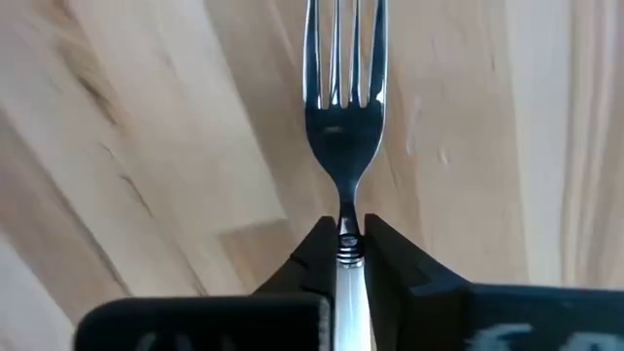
Query: What is the distance between the white-handled fork at (343, 146) and the point at (367, 54), measured point to point? Reply in plain English.
Result: The white-handled fork at (343, 146) and the point at (367, 54) sit about 29 millimetres from each other.
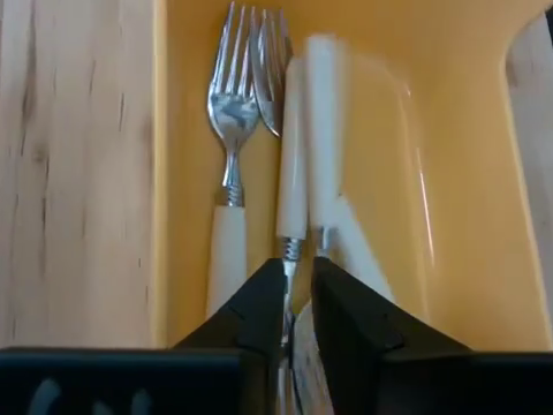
Query: What is the distance between the point at (258, 238) and the point at (415, 301), measured point to point? Reply in plain English.
Result: The point at (258, 238) and the point at (415, 301) sit about 83 millimetres from each other.
